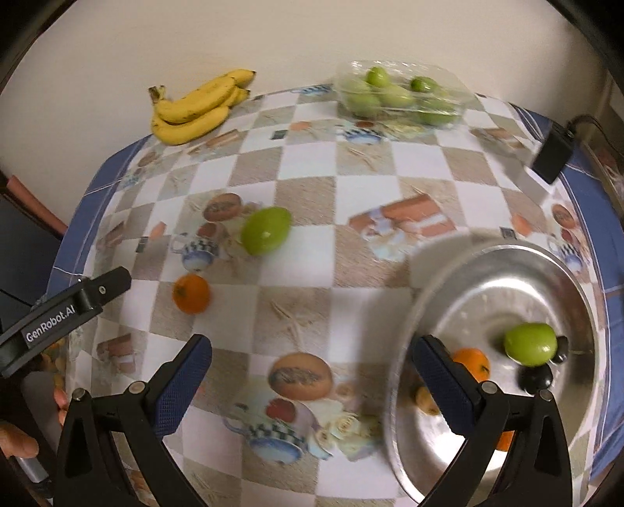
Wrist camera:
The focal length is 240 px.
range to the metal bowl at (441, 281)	15.2 cm
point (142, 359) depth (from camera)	20.5 cm
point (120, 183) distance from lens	36.4 cm
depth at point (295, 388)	17.3 cm
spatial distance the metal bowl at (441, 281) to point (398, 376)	7.3 cm
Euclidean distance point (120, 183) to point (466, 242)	59.7 cm
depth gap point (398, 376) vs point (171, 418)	7.3 cm
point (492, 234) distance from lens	18.7 cm
